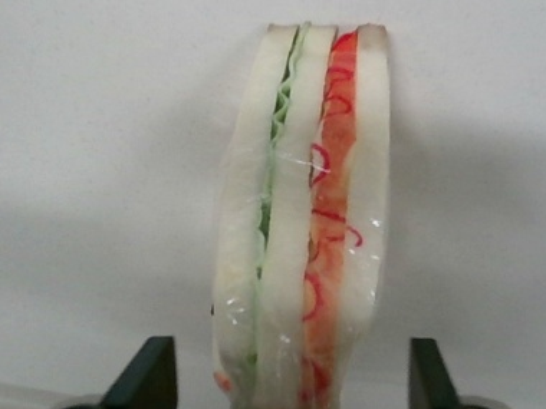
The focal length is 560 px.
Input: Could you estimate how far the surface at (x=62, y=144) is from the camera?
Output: 24 centimeters
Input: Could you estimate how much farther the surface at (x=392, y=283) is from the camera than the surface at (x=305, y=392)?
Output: 8 centimeters
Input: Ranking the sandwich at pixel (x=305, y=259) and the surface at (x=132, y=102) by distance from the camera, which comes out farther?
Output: The surface at (x=132, y=102)
